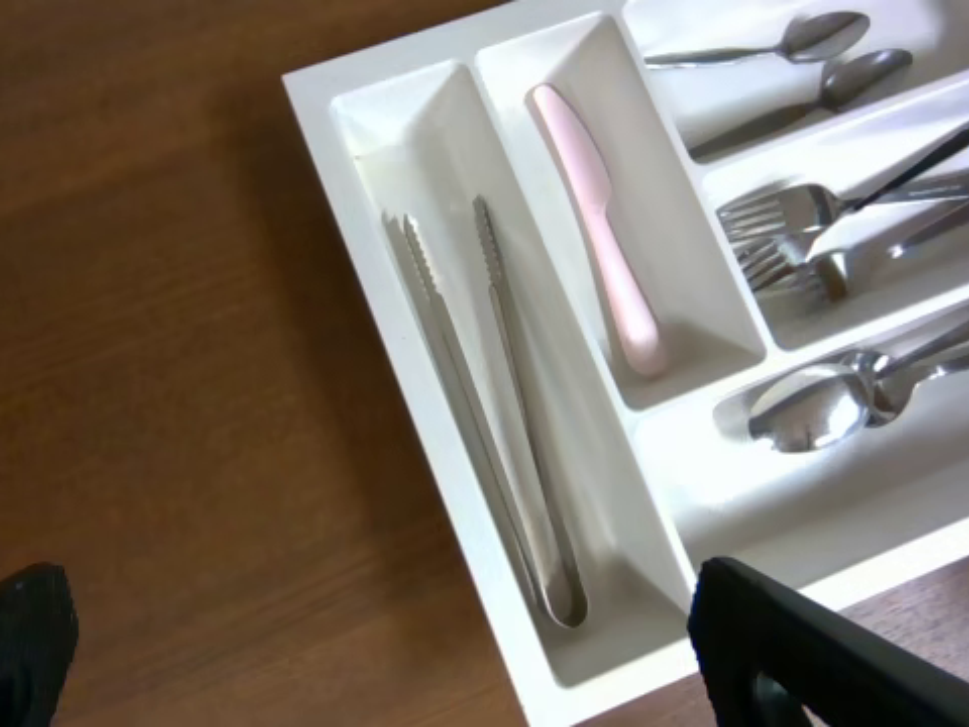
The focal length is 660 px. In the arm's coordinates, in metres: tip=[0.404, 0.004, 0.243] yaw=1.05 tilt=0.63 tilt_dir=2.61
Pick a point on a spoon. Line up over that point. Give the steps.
Spoon: pixel (850, 79)
Where the gripper would land: (378, 511)
Error right in the picture ≈ 0.274 m
Error up in the picture ≈ 0.252 m
Picture right, in the arm's axes = (cos(yaw), sin(yaw)) = (cos(1.05), sin(1.05)) = (0.498, 0.867)
Picture up, in the arm's axes = (-sin(yaw), cos(yaw)) = (-0.867, 0.498)
Move = error right * picture right + error up * picture up = 0.274 * (0.498, 0.867) + 0.252 * (-0.867, 0.498) = (-0.082, 0.363) m
Target = tip + move = (0.404, 0.004) + (-0.082, 0.363) = (0.322, 0.367) m
Distance to move = sqrt((-0.082)^2 + 0.363^2) = 0.372 m
Lined up to begin with (within 0.02 m)? 0.372 >= 0.02, so no
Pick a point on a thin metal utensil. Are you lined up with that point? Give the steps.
Thin metal utensil: pixel (544, 548)
Where the gripper would land: (378, 511)
Error right in the picture ≈ 0.086 m
Error up in the picture ≈ -0.017 m
Picture right, in the arm's axes = (cos(yaw), sin(yaw)) = (cos(1.05), sin(1.05)) = (0.498, 0.867)
Picture up, in the arm's axes = (-sin(yaw), cos(yaw)) = (-0.867, 0.498)
Move = error right * picture right + error up * picture up = 0.086 * (0.498, 0.867) + (-0.017) * (-0.867, 0.498) = (0.058, 0.066) m
Target = tip + move = (0.404, 0.004) + (0.058, 0.066) = (0.462, 0.070) m
Distance to move = sqrt(0.058^2 + 0.066^2) = 0.088 m
Lined up (within 0.02 m)? 0.088 >= 0.02, so no
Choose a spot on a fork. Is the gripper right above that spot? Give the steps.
Fork: pixel (796, 211)
Where the gripper would land: (378, 511)
Error right in the picture ≈ 0.231 m
Error up in the picture ≈ 0.167 m
Picture right, in the arm's axes = (cos(yaw), sin(yaw)) = (cos(1.05), sin(1.05)) = (0.498, 0.867)
Picture up, in the arm's axes = (-sin(yaw), cos(yaw)) = (-0.867, 0.498)
Move = error right * picture right + error up * picture up = 0.231 * (0.498, 0.867) + 0.167 * (-0.867, 0.498) = (-0.030, 0.283) m
Target = tip + move = (0.404, 0.004) + (-0.030, 0.283) = (0.374, 0.287) m
Distance to move = sqrt((-0.030)^2 + 0.283^2) = 0.285 m
Lined up (within 0.02 m)? 0.285 >= 0.02, so no
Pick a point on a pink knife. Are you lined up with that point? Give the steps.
Pink knife: pixel (568, 132)
Where the gripper would land: (378, 511)
Error right in the picture ≈ 0.104 m
Error up in the picture ≈ 0.212 m
Picture right, in the arm's axes = (cos(yaw), sin(yaw)) = (cos(1.05), sin(1.05)) = (0.498, 0.867)
Picture up, in the arm's axes = (-sin(yaw), cos(yaw)) = (-0.867, 0.498)
Move = error right * picture right + error up * picture up = 0.104 * (0.498, 0.867) + 0.212 * (-0.867, 0.498) = (-0.132, 0.196) m
Target = tip + move = (0.404, 0.004) + (-0.132, 0.196) = (0.272, 0.200) m
Distance to move = sqrt((-0.132)^2 + 0.196^2) = 0.236 m
Lined up (within 0.02 m)? 0.236 >= 0.02, so no
